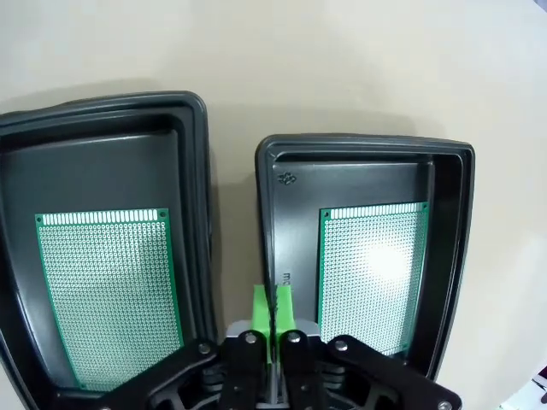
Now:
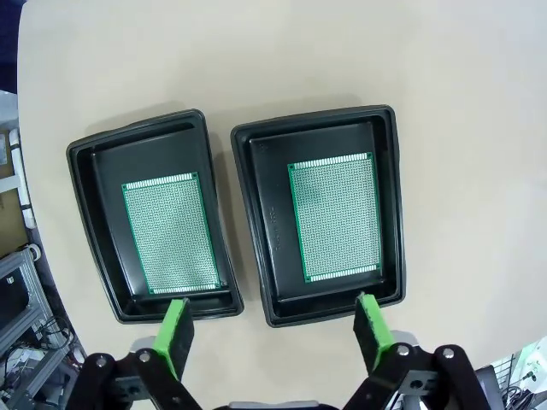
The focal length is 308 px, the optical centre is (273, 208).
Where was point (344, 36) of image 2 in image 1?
[406, 40]
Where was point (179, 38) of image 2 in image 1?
out of view
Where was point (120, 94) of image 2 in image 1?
[58, 55]
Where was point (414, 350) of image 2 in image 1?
on the gripper
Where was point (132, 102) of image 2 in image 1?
[75, 72]
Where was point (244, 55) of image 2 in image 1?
[275, 28]
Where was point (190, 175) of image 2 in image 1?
[154, 213]
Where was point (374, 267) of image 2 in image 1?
[400, 349]
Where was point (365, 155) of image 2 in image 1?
[420, 205]
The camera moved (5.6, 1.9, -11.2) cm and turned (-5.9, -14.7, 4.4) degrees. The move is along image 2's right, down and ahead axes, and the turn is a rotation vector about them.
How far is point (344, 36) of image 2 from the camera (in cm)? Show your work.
Match in image 1: (406, 40)
Lens distortion: too large to triangulate
Estimated depth ~ 24.5 cm
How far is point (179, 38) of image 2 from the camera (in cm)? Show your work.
Match in image 1: out of view, so can't triangulate
Estimated depth ~ 24.3 cm
